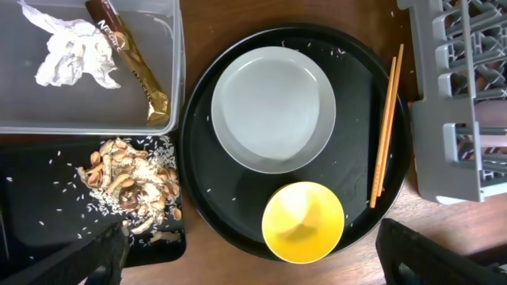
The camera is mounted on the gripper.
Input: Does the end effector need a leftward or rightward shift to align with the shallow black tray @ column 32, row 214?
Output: left
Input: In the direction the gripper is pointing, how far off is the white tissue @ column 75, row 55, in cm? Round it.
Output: 26 centimeters
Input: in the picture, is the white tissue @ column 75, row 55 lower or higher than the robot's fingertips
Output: higher
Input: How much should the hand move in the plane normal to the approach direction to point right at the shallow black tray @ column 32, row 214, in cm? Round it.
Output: left by 32 centimeters; down by 18 centimeters
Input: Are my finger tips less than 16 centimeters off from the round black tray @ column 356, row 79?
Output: no
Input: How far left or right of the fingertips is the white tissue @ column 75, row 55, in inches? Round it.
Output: left by 9 inches
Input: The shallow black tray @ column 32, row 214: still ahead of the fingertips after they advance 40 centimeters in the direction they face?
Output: no
